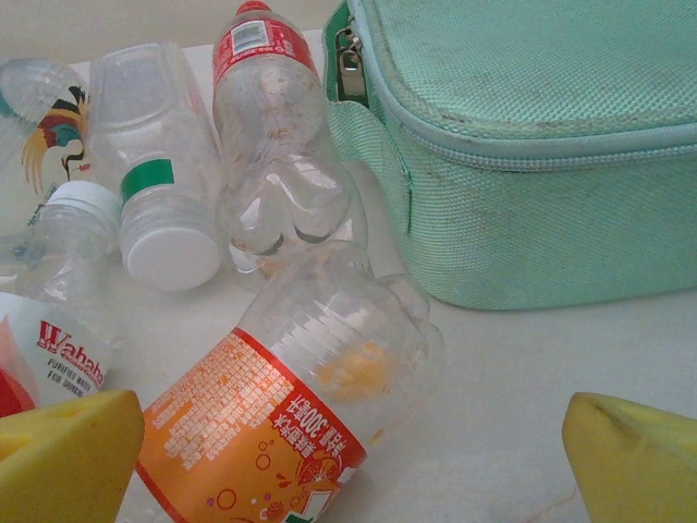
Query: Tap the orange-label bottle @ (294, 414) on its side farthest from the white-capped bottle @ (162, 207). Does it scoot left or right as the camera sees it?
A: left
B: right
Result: A
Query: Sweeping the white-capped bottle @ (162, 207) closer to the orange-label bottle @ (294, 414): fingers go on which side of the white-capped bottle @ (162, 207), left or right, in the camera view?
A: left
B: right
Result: A
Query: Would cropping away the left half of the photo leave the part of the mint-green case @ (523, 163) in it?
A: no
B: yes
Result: B
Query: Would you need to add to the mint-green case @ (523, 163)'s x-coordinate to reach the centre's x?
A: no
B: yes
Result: A
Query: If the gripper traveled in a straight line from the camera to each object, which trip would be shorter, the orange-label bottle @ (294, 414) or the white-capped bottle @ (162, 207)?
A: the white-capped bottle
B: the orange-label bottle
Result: B
